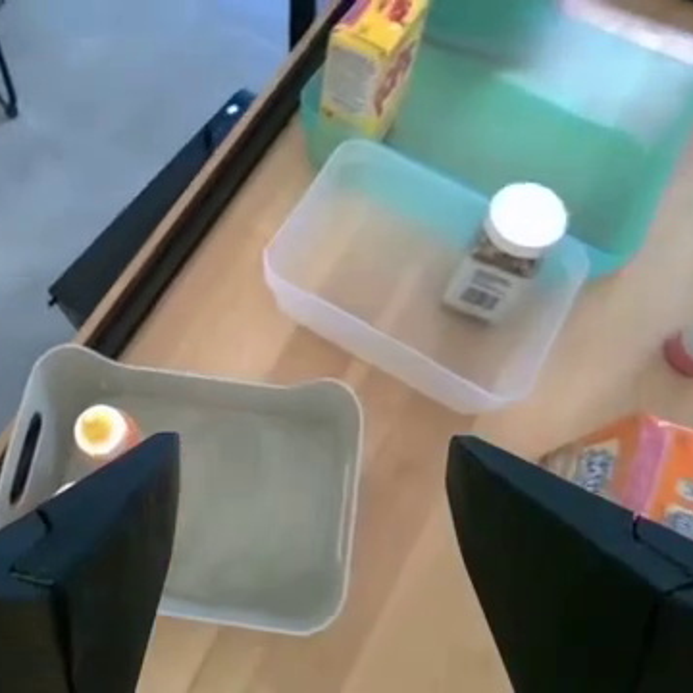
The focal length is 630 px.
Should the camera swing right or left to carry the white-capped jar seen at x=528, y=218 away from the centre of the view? Left.
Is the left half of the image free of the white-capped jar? Yes.
